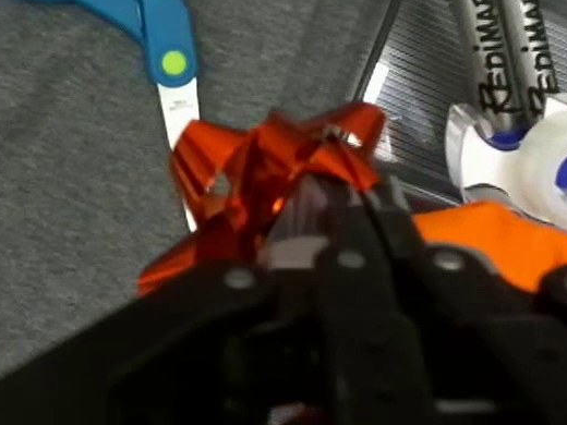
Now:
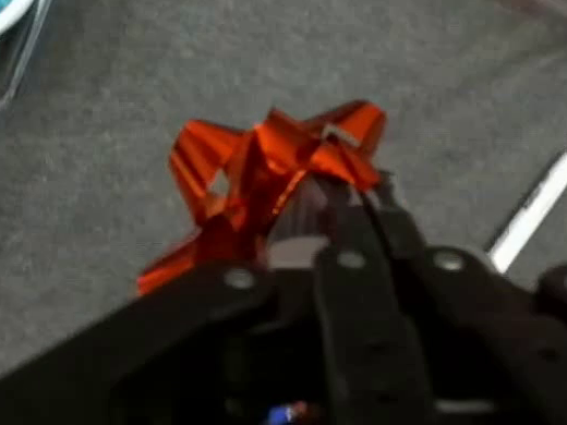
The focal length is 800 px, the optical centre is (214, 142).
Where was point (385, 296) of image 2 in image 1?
on the gripper
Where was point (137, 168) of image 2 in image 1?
out of view
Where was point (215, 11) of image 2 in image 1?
out of view
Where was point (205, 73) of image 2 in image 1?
out of view
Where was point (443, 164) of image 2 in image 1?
out of view
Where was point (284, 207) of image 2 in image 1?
moved
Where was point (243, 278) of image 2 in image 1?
on the gripper
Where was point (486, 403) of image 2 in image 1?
on the gripper
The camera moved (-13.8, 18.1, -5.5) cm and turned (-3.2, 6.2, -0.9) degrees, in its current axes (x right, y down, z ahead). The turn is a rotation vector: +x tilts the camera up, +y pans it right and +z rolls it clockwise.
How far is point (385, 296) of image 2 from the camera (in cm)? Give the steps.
In image 1: it moves with the camera, so can't triangulate
Depth by eye ≈ 11.3 cm
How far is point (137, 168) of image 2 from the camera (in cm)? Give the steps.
In image 1: out of view, so can't triangulate
Depth by eye ≈ 38.0 cm
